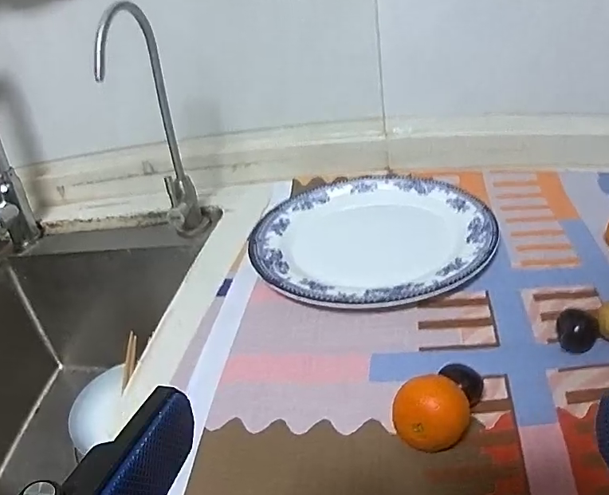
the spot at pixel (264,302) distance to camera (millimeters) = 384
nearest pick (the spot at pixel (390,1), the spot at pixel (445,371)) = spot at pixel (445,371)
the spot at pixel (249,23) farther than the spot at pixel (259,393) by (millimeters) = 204
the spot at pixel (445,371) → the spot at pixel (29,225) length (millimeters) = 572
